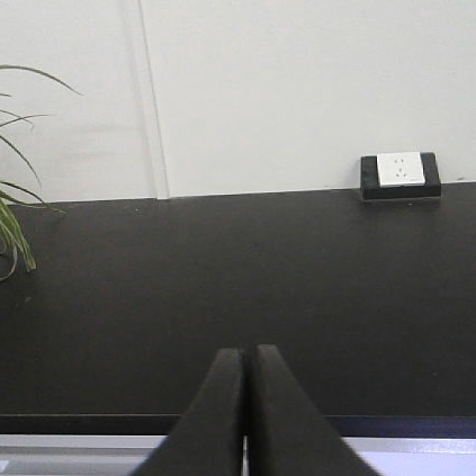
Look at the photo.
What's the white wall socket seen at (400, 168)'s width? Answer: 85 millimeters
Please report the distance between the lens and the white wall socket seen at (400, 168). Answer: 1104 millimeters
